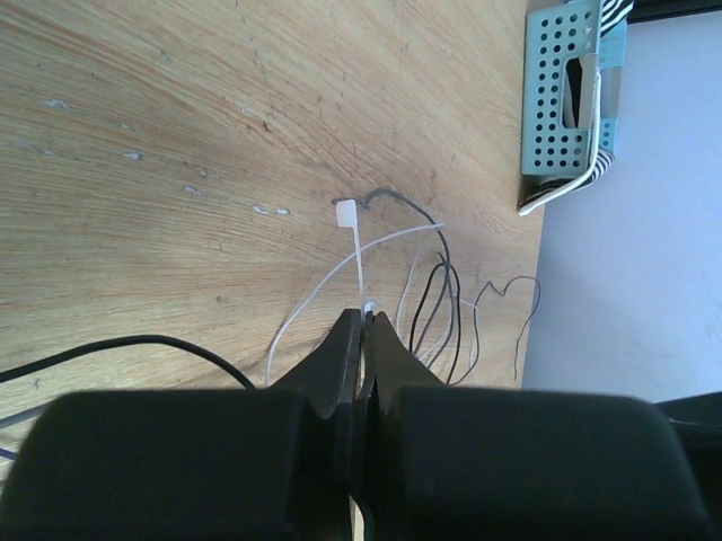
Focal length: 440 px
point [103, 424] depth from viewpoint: 3.3 cm.
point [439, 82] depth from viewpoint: 35.0 cm.
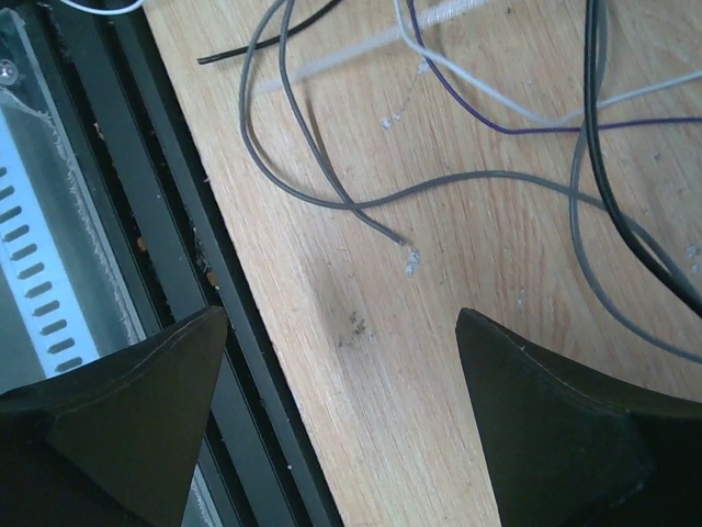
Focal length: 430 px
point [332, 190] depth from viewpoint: 19.7 cm.
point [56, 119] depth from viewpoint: 21.9 cm.
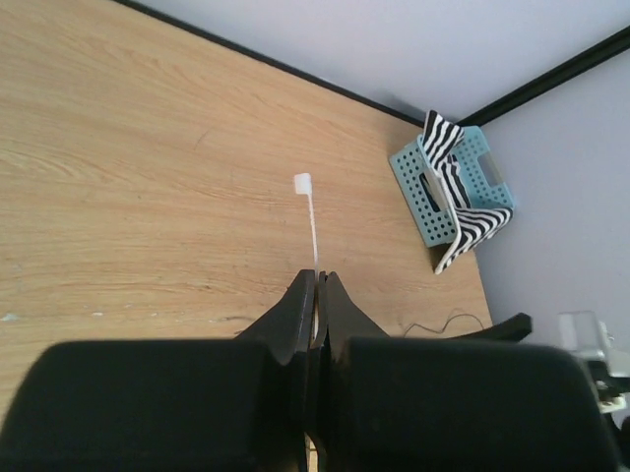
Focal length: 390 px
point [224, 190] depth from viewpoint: 49.9 cm.
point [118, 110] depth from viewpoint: 43.9 cm.
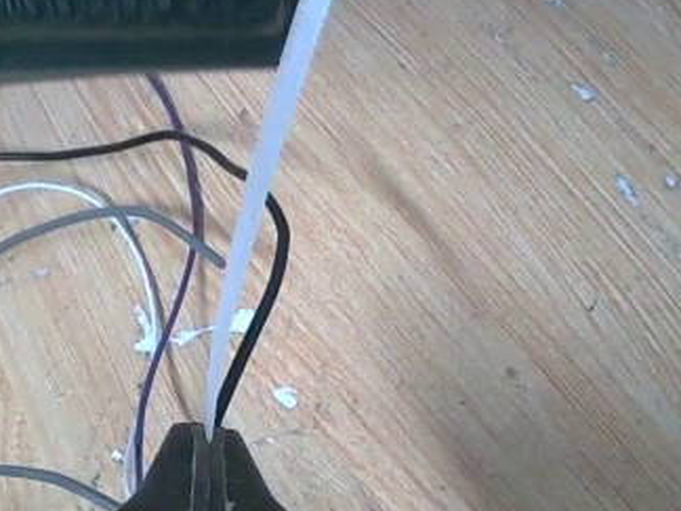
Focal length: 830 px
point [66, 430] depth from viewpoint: 22.7 cm.
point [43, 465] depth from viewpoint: 22.6 cm.
